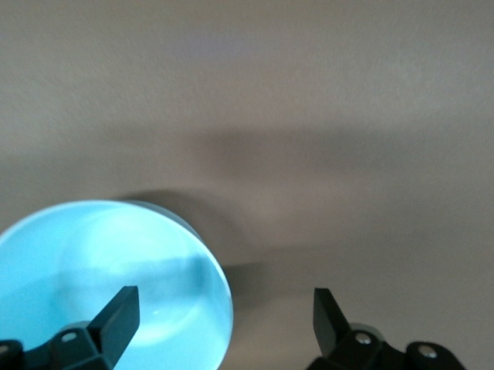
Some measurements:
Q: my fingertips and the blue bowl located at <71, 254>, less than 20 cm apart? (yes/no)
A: Yes.
